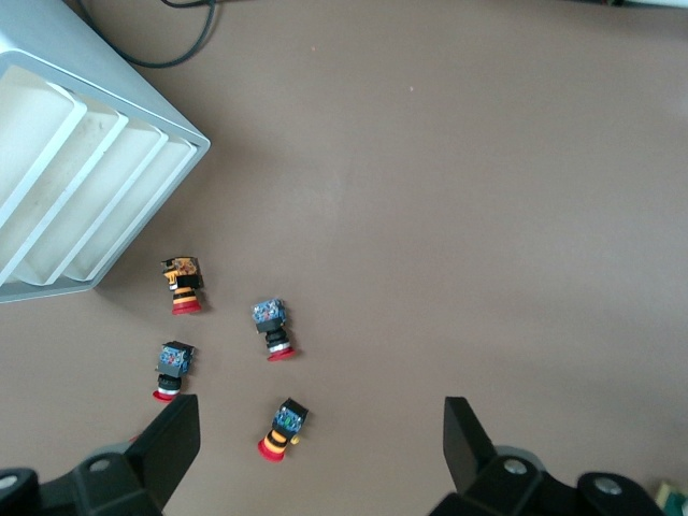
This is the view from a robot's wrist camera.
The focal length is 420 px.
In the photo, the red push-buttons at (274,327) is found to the left of the gripper.
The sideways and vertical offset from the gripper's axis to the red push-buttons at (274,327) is 84 millimeters to the left and 53 millimeters down.
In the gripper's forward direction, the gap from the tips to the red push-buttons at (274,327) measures 368 millimeters.
